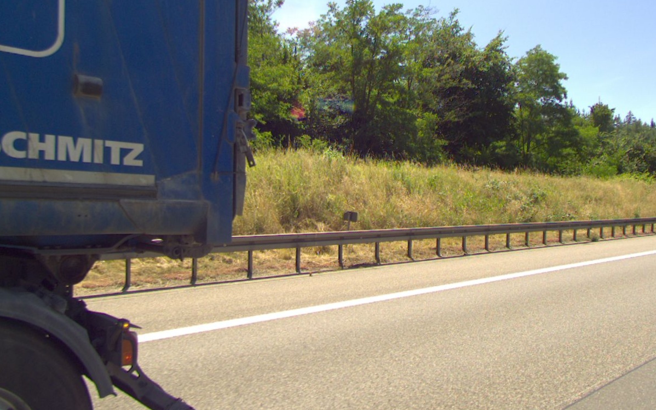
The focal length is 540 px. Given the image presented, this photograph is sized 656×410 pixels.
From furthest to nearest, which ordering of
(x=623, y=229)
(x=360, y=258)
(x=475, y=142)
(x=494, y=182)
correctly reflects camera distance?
(x=475, y=142)
(x=623, y=229)
(x=494, y=182)
(x=360, y=258)

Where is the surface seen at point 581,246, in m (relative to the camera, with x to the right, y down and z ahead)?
(8.62, 1.36, 19.08)

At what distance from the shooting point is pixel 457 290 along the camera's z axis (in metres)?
9.39

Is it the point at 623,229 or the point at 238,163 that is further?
the point at 623,229

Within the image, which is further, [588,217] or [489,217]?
[588,217]

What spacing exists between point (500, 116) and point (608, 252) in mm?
36508

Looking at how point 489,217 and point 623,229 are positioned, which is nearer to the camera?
point 489,217

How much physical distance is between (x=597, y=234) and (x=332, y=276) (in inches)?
654

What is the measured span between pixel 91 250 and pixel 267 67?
128cm

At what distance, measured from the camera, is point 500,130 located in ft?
161

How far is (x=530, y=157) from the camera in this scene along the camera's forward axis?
49394mm

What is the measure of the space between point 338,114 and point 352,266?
23.5m

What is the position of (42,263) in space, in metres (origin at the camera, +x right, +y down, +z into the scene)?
(-1.33, 0.26, 2.47)

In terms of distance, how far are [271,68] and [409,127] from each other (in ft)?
92.6

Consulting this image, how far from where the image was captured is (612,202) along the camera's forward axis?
3275 centimetres

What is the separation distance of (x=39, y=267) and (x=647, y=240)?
2383cm

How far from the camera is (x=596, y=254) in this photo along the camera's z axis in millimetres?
16447

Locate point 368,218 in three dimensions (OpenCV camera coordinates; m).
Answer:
(1.20, 0.39, 16.43)

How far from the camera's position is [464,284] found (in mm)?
10057

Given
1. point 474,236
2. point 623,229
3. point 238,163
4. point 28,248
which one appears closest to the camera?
point 28,248

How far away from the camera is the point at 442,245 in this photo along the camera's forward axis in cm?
1611

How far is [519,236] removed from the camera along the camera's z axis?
20.2 m

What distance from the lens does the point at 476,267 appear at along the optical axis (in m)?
12.9
